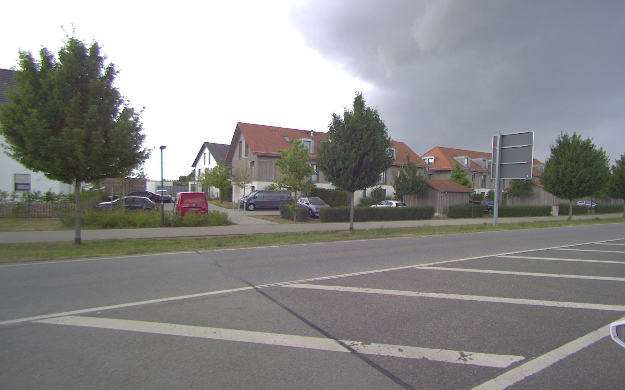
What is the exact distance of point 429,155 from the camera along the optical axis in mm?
57159

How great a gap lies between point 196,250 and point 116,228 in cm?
924

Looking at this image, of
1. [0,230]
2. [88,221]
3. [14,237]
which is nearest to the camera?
[14,237]

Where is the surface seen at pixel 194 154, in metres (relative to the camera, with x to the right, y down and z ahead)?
(-23.57, -8.06, 62.93)

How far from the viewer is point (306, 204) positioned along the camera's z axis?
972 inches

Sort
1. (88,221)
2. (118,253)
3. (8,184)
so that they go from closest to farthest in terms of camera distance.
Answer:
1. (118,253)
2. (88,221)
3. (8,184)

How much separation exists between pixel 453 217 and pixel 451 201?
382 centimetres

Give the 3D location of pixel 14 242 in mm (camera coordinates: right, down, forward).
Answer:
(-10366, 1507, 11049)

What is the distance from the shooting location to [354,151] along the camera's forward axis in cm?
1594

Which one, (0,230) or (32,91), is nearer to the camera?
(32,91)

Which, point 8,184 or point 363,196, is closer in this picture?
point 8,184

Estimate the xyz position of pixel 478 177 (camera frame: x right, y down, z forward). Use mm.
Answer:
(29003, -3359, 56966)

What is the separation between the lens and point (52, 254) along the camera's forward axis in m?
7.50

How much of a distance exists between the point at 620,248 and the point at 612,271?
4.42 meters

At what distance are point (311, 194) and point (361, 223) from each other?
17.2 metres

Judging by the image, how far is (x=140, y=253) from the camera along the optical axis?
25.3 ft

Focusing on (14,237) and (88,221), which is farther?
(88,221)

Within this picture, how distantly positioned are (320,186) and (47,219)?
25549 millimetres

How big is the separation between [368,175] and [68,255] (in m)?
12.4

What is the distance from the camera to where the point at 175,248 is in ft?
27.4

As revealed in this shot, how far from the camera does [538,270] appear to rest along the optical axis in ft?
21.6

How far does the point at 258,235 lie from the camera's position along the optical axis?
1311cm

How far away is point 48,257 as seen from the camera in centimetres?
701
